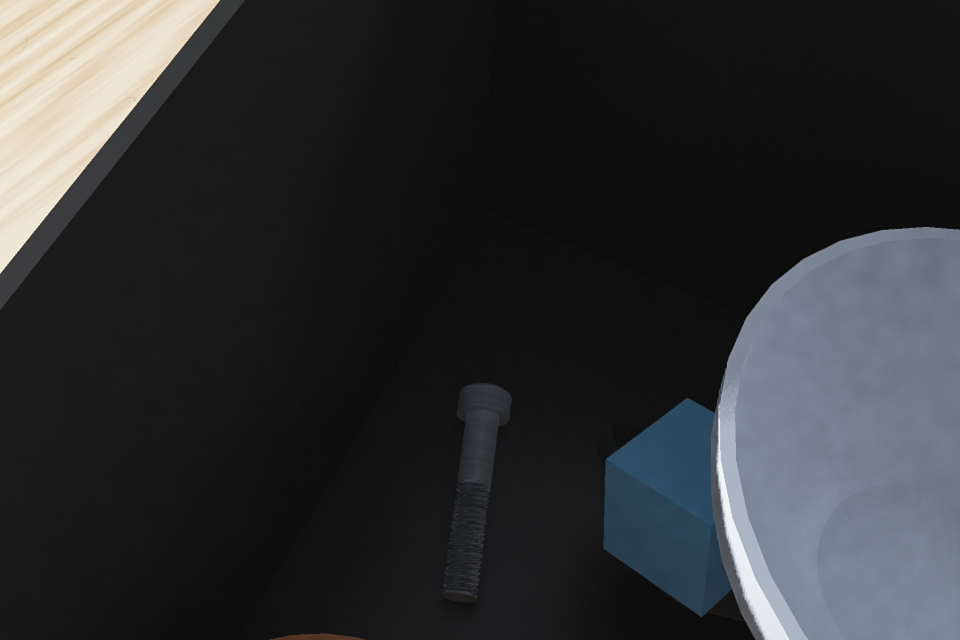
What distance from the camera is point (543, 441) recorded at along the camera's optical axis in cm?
40.5

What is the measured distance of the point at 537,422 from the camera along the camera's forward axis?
409 mm

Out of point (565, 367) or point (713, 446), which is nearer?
point (713, 446)

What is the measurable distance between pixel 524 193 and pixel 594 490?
115 mm

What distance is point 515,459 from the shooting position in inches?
15.82

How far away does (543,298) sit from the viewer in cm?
43.3

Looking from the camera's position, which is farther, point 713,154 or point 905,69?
point 713,154

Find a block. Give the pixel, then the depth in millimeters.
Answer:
(668, 508), 252 millimeters

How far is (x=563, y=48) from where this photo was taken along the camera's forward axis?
35.4cm

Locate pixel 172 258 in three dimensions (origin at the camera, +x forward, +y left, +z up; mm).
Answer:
(228, 62, 12)

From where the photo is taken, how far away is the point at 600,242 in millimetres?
434

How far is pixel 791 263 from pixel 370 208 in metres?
0.154

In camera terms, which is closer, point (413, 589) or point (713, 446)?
point (713, 446)

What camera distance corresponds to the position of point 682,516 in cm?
25.0

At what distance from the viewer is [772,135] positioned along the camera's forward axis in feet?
1.126

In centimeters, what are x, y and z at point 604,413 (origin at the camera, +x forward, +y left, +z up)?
(41.0, -4.5, -3.4)

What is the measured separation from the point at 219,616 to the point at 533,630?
0.102m

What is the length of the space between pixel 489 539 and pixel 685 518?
0.148 meters
